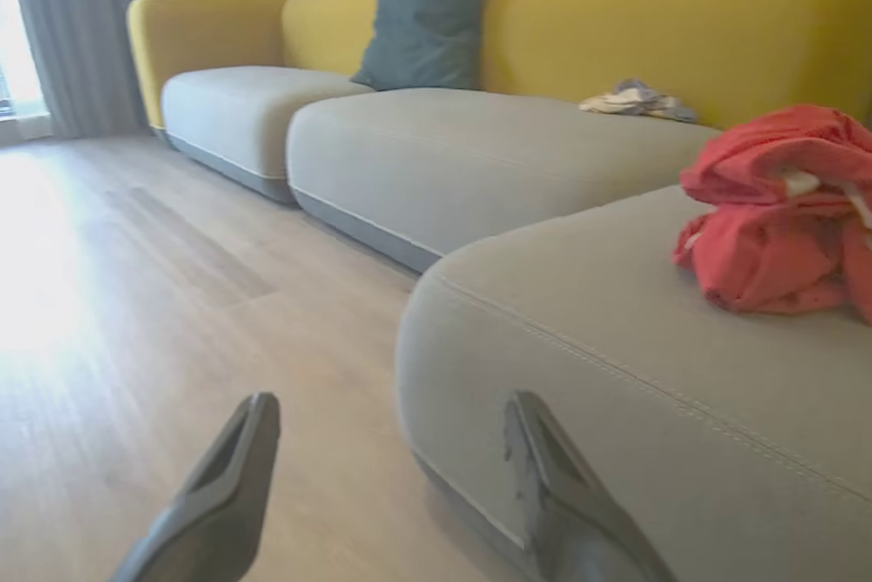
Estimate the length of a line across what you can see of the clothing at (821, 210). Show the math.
Actual size ≈ 16.6 cm
Endpoints: (813, 312), (830, 107)
Size in pixels = √((830 - 813)² + (312 - 107)²) = 206 px
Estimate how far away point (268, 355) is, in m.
1.108
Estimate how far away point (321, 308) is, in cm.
127.1
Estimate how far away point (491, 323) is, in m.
0.541
